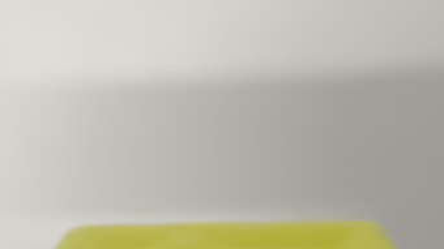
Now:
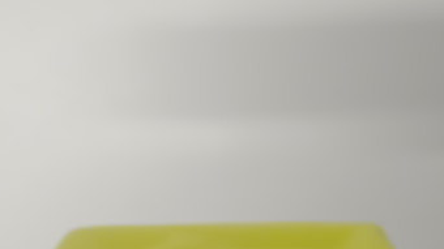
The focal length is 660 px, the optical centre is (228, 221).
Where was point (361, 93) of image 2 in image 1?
[438, 135]
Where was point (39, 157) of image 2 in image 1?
out of view
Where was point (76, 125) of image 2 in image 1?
out of view
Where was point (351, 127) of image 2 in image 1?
[421, 189]
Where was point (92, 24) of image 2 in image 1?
out of view
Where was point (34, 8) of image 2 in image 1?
out of view
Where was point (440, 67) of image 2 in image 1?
out of view
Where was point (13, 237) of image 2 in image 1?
out of view
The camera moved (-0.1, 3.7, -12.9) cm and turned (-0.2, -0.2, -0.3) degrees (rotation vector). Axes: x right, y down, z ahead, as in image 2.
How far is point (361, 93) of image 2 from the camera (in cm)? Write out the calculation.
Same point in image 1: (438, 135)
Lens distortion: small
Without the rotation = (438, 135) rotated by (0.2, 0.2, 0.3) degrees = (441, 134)
Disparity in x = 441 − 361 = 80 px
Pixels from centre = 441 − 228 = 213 px
Depth = (focal length × move right − pixels from centre × move ahead) ÷ disparity = (660 × (-0.1) − 213 × (-12.9)) ÷ 80 = (-66 − (-2747.7)) ÷ 80 = 2681.7 ÷ 80 = 33.5 cm
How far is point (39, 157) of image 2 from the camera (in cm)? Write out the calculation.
Same point in image 1: out of view, so can't triangulate
Depth ≈ 34.9 cm
